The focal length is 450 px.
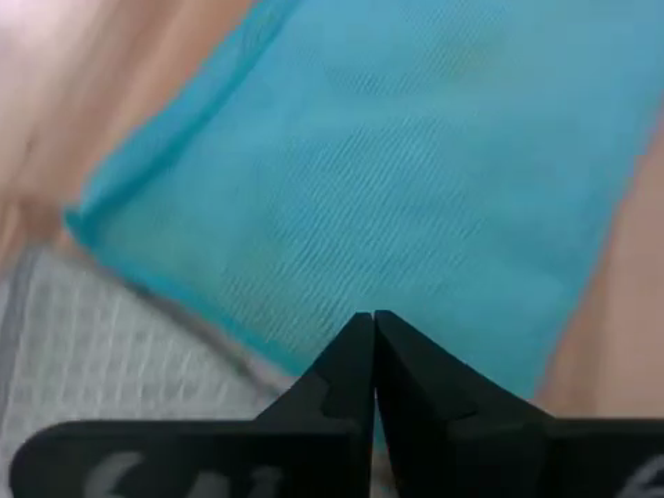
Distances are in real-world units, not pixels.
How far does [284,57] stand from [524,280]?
116 mm

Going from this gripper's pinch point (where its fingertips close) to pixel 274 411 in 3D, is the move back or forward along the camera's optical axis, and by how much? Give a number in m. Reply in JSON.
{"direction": "back", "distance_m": 0.049}

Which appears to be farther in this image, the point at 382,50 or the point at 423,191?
the point at 382,50

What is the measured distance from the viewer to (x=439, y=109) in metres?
0.151

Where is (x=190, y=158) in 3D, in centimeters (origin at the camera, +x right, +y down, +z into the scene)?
(-5.0, -3.2, 15.7)

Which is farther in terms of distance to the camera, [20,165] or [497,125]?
[20,165]

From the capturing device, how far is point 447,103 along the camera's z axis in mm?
152

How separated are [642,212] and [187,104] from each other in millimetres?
154

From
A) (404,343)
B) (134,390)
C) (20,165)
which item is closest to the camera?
(404,343)

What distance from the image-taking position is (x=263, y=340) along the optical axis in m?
0.131

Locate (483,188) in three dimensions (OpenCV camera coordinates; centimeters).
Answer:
(4.7, -1.9, 13.9)

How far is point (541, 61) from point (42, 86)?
0.199 metres

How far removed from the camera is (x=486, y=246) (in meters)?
0.133

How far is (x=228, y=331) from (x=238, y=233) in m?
0.032

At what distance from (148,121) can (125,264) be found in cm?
5.4

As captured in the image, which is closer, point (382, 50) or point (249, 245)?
point (249, 245)

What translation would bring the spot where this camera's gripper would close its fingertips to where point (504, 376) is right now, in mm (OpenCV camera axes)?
(37, 14, 10)

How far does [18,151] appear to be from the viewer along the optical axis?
0.176m

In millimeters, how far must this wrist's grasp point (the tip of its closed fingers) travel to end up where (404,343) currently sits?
25

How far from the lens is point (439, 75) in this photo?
0.513 ft

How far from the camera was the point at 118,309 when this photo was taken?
135 millimetres

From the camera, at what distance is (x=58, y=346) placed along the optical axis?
0.130 meters

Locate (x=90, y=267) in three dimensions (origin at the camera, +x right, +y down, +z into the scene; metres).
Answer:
(-0.080, 0.006, 0.147)

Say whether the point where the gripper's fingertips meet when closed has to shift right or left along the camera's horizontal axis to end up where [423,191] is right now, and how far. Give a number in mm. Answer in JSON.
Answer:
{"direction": "right", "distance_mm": 20}

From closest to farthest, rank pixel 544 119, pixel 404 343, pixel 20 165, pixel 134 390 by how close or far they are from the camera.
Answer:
pixel 404 343 → pixel 134 390 → pixel 544 119 → pixel 20 165

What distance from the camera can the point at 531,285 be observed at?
0.128 metres

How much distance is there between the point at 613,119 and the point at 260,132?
11.6 centimetres
